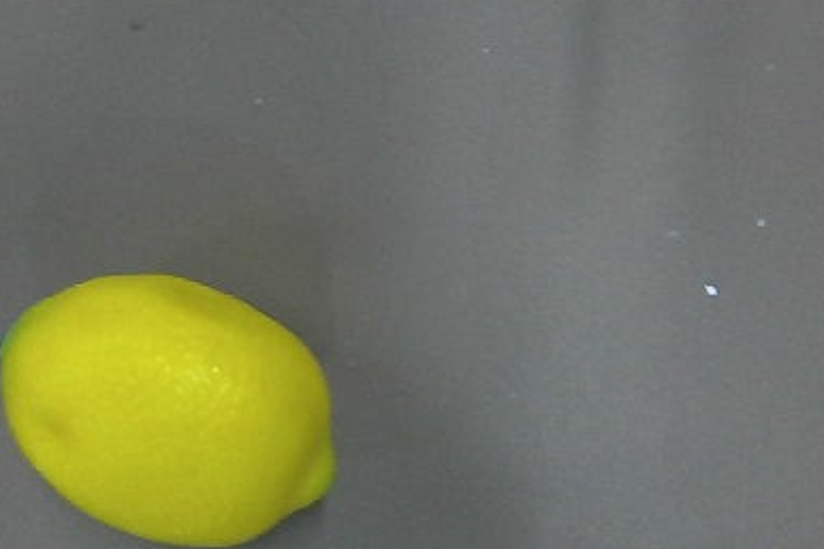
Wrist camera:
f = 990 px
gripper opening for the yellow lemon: 8.5 centimeters
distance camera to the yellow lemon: 24.5 centimeters
